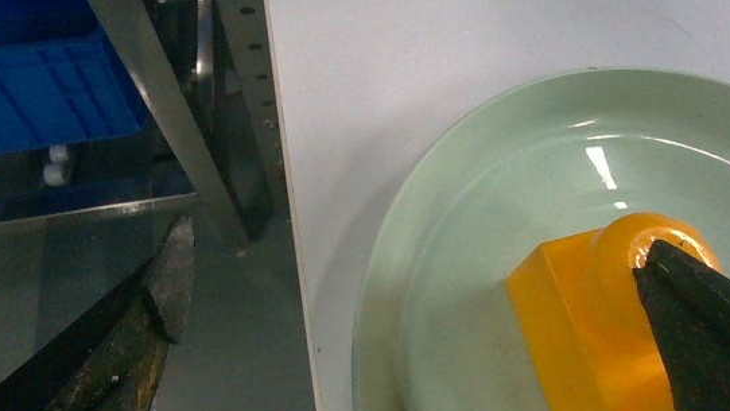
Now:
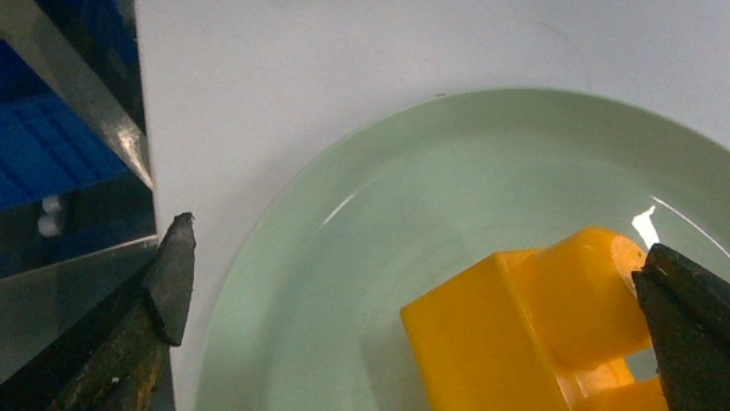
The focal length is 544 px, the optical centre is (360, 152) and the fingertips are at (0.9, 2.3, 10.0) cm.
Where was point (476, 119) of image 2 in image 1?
[607, 97]
